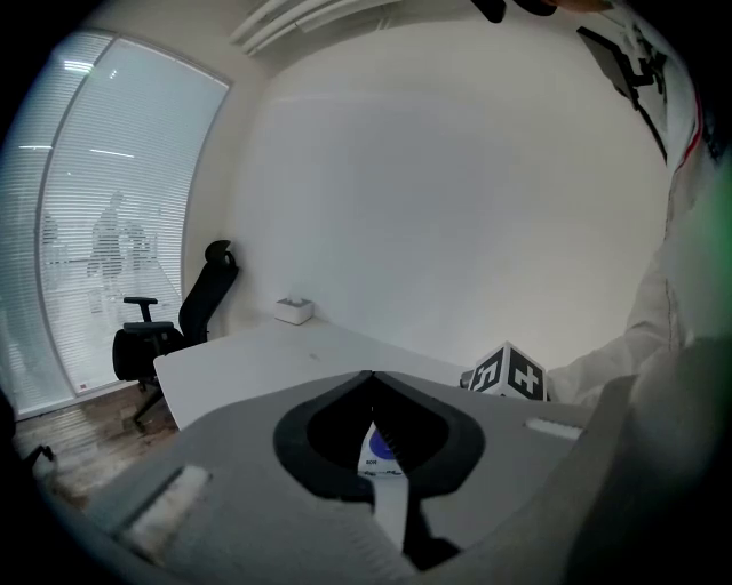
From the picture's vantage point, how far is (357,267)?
0.638m

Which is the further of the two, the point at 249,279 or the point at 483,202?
the point at 249,279

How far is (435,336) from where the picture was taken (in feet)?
1.806

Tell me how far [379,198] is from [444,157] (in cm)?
26.9

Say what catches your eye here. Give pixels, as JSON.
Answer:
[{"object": "pack", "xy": [382, 448]}]

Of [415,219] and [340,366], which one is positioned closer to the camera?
[340,366]

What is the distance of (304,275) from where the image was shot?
74.5 centimetres

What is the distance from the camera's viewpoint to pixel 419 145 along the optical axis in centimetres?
49.4

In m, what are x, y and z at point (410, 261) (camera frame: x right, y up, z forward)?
(0.140, 0.090, 0.560)

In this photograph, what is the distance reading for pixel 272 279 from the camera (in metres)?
0.837

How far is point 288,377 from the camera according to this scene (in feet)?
1.175

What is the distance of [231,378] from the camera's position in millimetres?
298

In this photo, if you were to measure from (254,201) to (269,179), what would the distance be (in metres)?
0.168

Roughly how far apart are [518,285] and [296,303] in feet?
2.597

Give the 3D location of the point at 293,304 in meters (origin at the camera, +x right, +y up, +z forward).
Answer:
(-0.296, -0.065, 0.652)

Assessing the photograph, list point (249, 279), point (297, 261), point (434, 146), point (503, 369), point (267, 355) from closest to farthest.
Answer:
point (503, 369) → point (267, 355) → point (434, 146) → point (297, 261) → point (249, 279)

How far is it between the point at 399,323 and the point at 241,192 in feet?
4.176

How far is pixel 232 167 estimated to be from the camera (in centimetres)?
95.1
